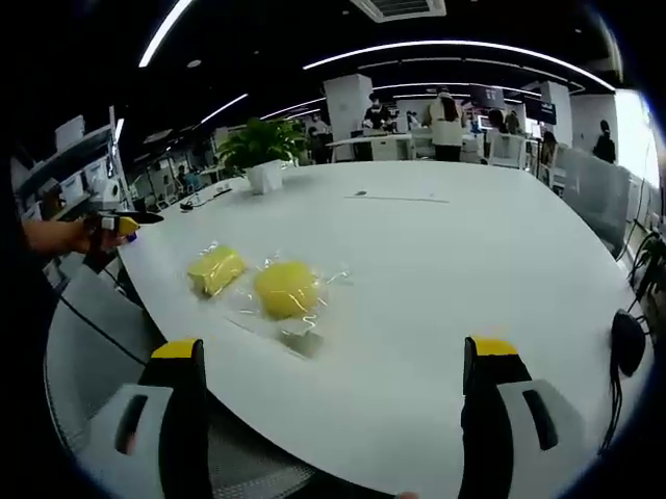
Input: Of the two, the spot at pixel (307, 242) and the spot at pixel (246, 378), which one is farther back? Reply in plain English.
Output: I think the spot at pixel (307, 242).
Input: What's the as-the-crow-flies distance from the spot at pixel (293, 359) to the spot at pixel (477, 271)? Reply in plain English.
Output: Estimated: 26.9 cm.
Input: Need to know the nearer one: the spot at pixel (456, 385) or the spot at pixel (353, 298). Reply in plain English.
Output: Should be the spot at pixel (456, 385).
